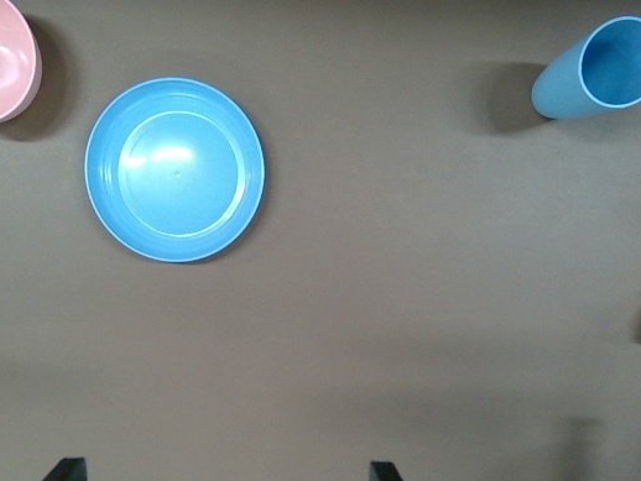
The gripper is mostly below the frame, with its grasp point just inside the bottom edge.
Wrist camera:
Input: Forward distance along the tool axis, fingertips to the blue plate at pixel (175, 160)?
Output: Roughly 40.4 centimeters
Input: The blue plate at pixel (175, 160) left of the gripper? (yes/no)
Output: Yes
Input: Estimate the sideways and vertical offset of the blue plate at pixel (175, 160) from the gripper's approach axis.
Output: Left: 8.7 centimeters / up: 17.2 centimeters
